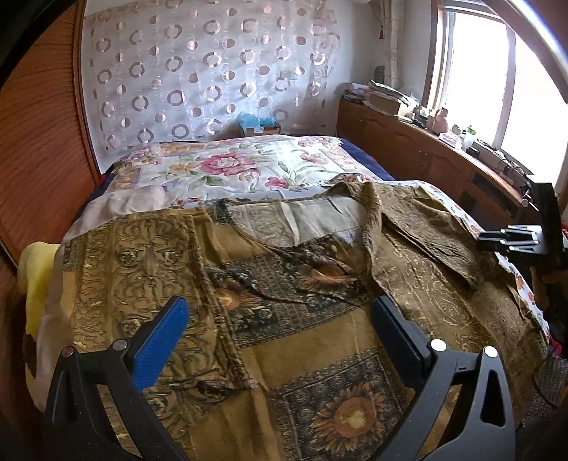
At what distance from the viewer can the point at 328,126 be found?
1993 mm

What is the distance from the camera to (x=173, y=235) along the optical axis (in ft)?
0.675

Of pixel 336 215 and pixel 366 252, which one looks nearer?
pixel 366 252

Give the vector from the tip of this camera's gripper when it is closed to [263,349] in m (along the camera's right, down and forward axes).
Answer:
(-0.011, 0.048, 0.017)

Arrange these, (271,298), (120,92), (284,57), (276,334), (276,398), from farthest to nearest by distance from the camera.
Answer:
(284,57)
(120,92)
(271,298)
(276,334)
(276,398)

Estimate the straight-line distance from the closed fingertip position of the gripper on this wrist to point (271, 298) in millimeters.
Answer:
58

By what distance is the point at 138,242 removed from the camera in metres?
0.186

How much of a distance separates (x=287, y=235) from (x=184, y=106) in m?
1.817

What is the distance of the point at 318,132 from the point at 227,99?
3.117ft

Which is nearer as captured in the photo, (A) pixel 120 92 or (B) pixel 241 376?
(B) pixel 241 376

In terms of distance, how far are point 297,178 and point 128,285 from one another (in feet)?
2.756

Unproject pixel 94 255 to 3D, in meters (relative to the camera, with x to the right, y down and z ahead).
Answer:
(-0.181, 0.017, 0.158)

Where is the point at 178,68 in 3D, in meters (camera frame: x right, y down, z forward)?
(-0.796, -1.347, 1.215)

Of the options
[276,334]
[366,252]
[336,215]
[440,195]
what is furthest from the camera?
[440,195]

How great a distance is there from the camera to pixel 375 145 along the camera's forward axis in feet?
5.311

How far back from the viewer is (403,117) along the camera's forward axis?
1.323 m

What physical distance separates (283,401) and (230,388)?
0.037 meters

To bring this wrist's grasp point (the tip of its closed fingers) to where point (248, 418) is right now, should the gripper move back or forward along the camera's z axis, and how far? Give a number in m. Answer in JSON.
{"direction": "back", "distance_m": 0.025}

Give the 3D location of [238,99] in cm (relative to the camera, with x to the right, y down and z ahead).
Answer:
(-34.4, -119.5, 159.5)

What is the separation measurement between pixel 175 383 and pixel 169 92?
6.380ft

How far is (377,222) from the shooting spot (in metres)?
0.263

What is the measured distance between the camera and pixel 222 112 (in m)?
1.626

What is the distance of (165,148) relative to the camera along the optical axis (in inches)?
41.56

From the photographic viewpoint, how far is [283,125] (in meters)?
1.856

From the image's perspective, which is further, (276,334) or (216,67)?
(216,67)

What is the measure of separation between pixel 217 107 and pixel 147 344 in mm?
1962

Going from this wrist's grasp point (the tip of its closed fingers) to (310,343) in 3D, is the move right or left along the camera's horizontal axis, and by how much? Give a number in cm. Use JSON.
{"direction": "right", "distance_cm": 2.4}
